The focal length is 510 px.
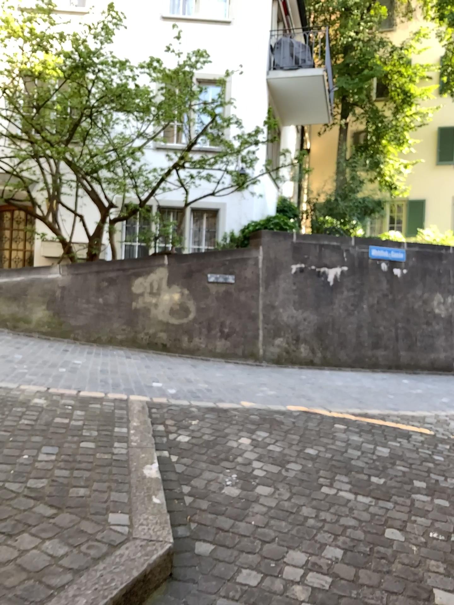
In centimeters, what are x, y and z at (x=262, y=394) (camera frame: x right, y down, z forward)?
(33, 89, 483)

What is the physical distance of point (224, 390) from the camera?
192 inches

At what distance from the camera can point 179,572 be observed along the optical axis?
2.02m

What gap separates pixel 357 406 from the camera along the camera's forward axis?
480cm

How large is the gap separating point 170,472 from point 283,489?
24.9 inches

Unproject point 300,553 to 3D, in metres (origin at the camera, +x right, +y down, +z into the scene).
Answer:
(0.31, 1.07, 2.15)

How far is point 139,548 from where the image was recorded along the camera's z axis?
1.92m

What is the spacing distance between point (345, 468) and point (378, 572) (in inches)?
40.7

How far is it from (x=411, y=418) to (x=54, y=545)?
138 inches

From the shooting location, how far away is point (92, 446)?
282 cm

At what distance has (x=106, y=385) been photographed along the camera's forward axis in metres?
4.49

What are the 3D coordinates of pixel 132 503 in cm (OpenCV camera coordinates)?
(-42, 90, 225)

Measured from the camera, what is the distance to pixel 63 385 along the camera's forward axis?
4.29 meters

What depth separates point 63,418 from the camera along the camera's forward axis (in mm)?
3230

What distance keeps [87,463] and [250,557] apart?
98cm

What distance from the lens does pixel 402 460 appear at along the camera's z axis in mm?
3227
